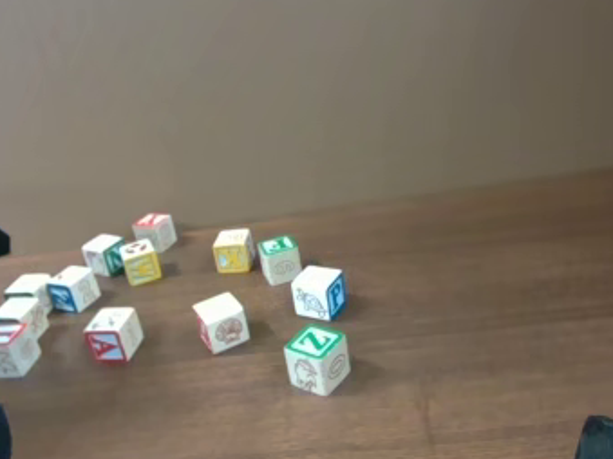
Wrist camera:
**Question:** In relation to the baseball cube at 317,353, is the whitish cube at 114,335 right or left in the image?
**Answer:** left

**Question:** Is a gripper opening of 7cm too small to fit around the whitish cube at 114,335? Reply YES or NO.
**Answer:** NO

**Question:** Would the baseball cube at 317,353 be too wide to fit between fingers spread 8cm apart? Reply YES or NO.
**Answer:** NO

